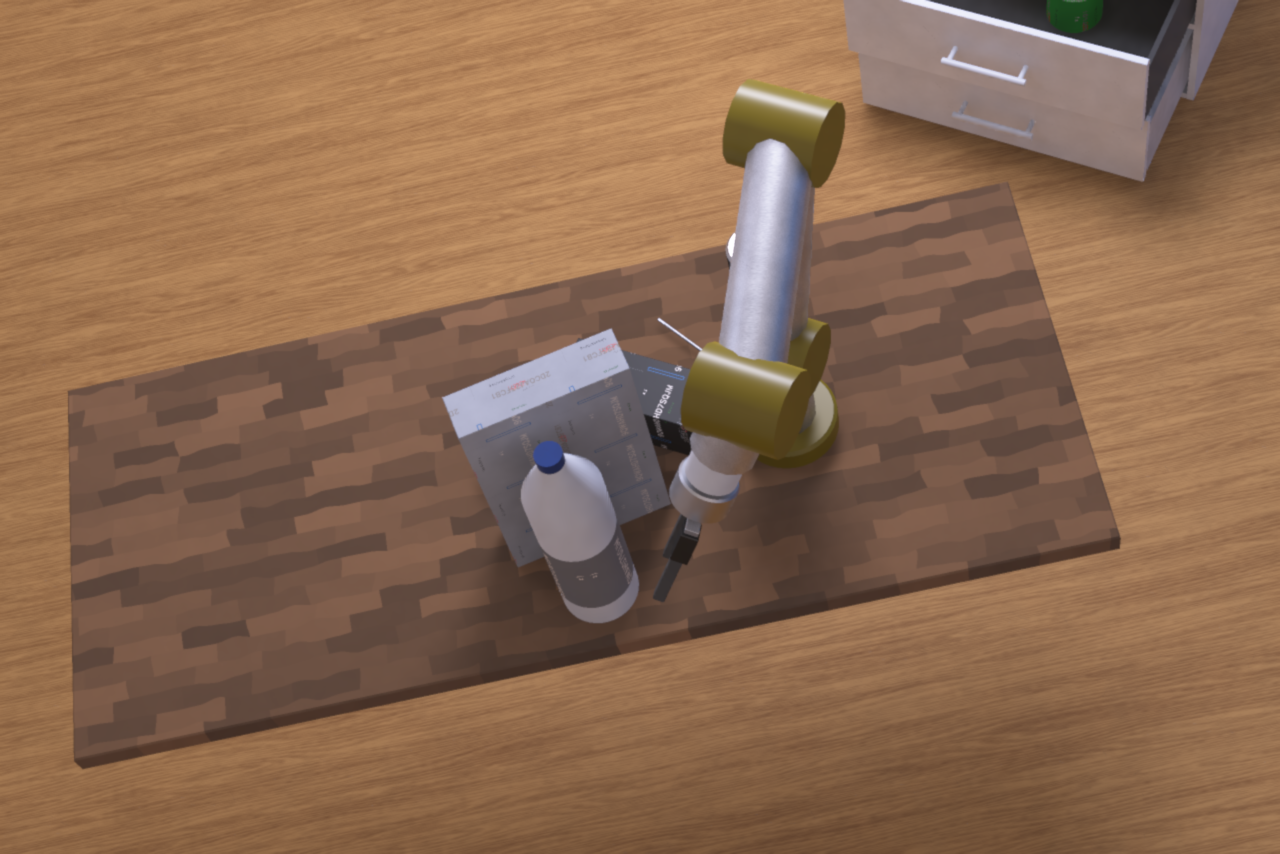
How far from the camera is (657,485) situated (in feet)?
7.762

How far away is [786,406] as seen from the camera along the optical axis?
1946 millimetres

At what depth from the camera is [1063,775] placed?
9.348 feet

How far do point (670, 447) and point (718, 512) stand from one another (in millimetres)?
385

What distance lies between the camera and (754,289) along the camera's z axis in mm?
1998

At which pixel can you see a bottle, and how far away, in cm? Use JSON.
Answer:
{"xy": [579, 534], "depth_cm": 216.8}

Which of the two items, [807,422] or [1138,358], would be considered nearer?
[807,422]

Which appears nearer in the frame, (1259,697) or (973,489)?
(973,489)

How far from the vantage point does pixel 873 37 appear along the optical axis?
127.95 inches

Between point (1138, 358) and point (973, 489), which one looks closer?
point (973, 489)

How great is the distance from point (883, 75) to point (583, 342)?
1363 millimetres

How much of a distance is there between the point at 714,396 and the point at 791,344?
311mm

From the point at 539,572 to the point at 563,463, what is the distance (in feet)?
1.024

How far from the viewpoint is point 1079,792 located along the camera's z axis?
9.297 ft

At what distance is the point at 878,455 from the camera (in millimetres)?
2401

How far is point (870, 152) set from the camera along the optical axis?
3425 millimetres

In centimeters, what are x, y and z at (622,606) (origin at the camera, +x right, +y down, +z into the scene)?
(-2.0, 20.0, 233.6)

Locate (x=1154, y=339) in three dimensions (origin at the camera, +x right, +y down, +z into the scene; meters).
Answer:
(0.778, -0.132, 3.167)
